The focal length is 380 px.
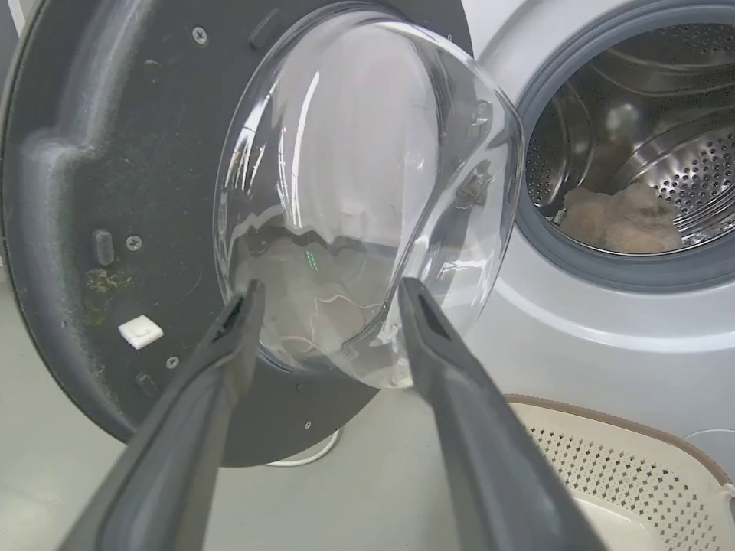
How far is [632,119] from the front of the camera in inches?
28.84

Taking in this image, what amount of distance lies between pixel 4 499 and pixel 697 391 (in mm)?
1100

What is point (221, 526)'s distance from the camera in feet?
1.828

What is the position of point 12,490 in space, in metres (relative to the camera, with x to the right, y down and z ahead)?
(-0.629, 0.386, 0.593)

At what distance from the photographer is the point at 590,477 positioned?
1.886 ft

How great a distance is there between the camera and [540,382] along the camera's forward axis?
24.42 inches

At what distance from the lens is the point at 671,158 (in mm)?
716

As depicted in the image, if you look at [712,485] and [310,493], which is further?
[310,493]

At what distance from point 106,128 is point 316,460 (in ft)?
2.075

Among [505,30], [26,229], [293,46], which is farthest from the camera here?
[505,30]

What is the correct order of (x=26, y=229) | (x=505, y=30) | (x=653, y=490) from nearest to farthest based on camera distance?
1. (x=26, y=229)
2. (x=505, y=30)
3. (x=653, y=490)

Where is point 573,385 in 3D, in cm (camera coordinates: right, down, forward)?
(31.2, 16.9, 59.7)

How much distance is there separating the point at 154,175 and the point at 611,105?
0.849m

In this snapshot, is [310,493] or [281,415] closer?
[281,415]

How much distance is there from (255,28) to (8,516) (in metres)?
0.842

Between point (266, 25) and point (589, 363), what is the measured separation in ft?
1.941

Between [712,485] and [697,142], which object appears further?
[697,142]

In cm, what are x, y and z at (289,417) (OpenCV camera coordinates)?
(-6.4, 11.7, 30.4)

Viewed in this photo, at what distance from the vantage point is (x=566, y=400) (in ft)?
2.016

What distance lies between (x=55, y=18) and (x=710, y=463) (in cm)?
72.3

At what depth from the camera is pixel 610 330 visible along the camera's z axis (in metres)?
0.549

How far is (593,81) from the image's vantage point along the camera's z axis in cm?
71.7

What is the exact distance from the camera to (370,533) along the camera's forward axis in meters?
0.551
